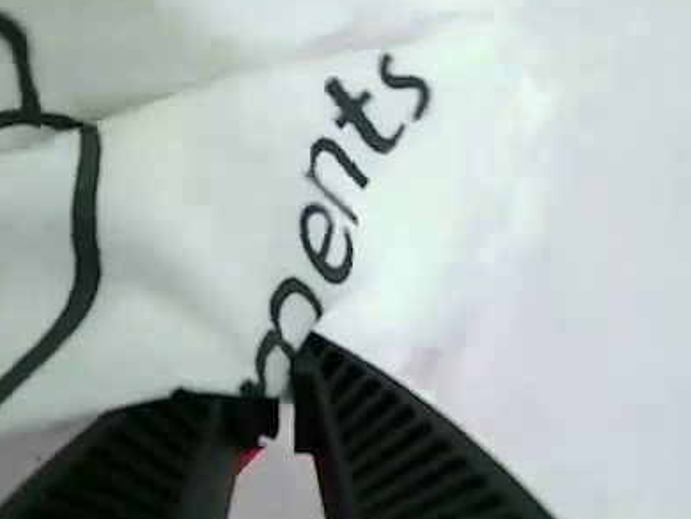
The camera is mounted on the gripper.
what is distance between the point at x=144, y=402 and the point at x=672, y=193
a. 2.9 inches
b. 12.3 inches
c. 25.5 inches
d. 6.0 inches
Answer: d
depth check: the point at x=144, y=402 beyond the point at x=151, y=496?
a. No
b. Yes
Answer: b
Distance from camera to the point at x=307, y=488 minus distance to the point at x=163, y=503: what is it?
a. 5.4 inches
b. 10.5 inches
Answer: a
Estimate the camera's range to the point at x=532, y=310.
a. 4.3 inches
b. 8.9 inches
Answer: b
What's the 3D distance the point at x=472, y=397 to the point at x=151, y=496?
a. 5.6 inches
b. 9.1 inches
Answer: a
